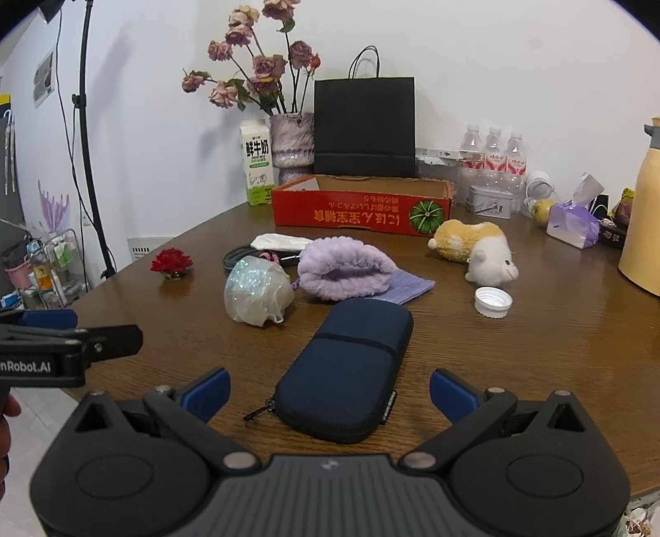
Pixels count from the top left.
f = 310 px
Compute the depth of the navy case in camera coordinates.
1. 145.6 centimeters
2. 18.5 centimeters
3. 36.8 centimeters
4. 73.2 centimeters
2

Width of the navy case please.
1. 7.0 centimeters
2. 13.3 centimeters
1

